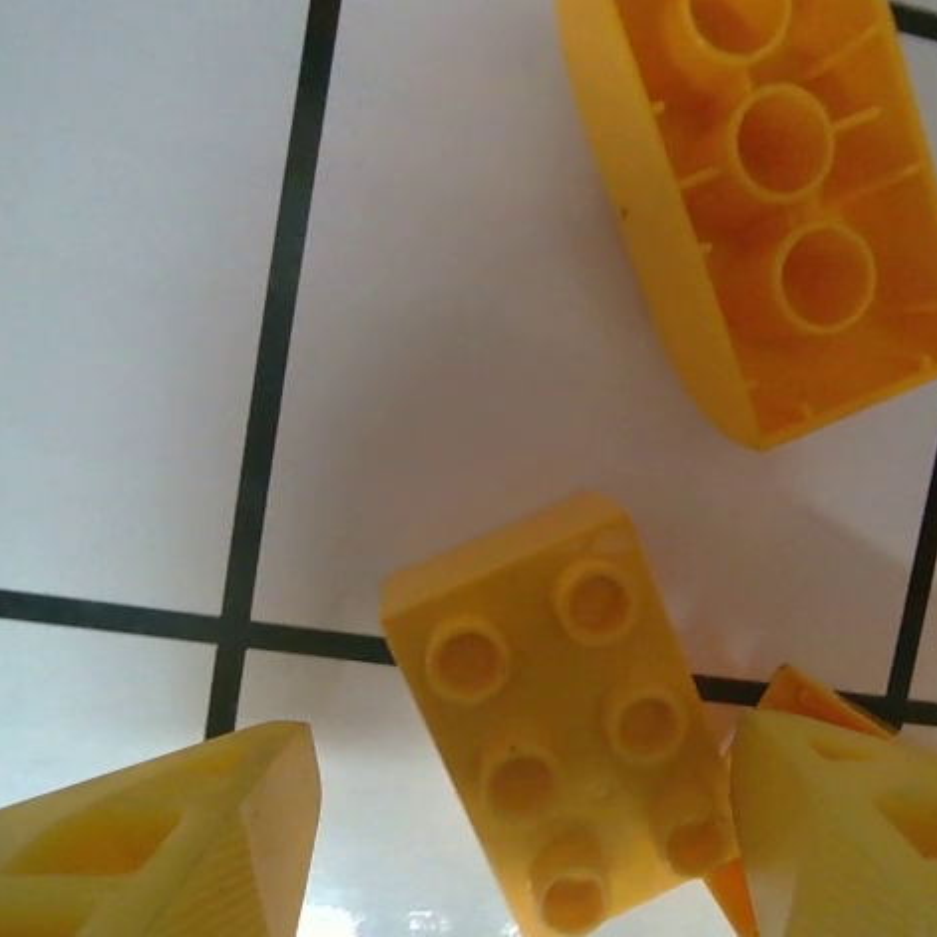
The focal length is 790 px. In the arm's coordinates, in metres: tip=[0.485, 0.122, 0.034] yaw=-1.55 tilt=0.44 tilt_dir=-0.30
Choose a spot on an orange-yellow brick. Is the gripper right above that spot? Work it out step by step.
Orange-yellow brick: at (556, 729)
Where the gripper would land: (521, 757)
Error right in the picture ≈ 0.004 m
Error up in the picture ≈ 0.003 m
Picture right, in the arm's axes = (cos(yaw), sin(yaw)) = (cos(-1.55), sin(-1.55)) = (0.021, -1.000)
Picture up, in the arm's axes = (-sin(yaw), cos(yaw)) = (1.000, 0.021)
Move = error right × picture right + error up × picture up = 0.004 × (0.021, -1.000) + 0.003 × (1.000, 0.021) = (0.003, -0.004) m
Goal = tip + move = (0.485, 0.122) + (0.003, -0.004) = (0.488, 0.118) m
Length of the move = √(0.003² + (-0.004)²) = 0.005 m
Lined up (within 0.02 m)? 0.005 < 0.02, so yes
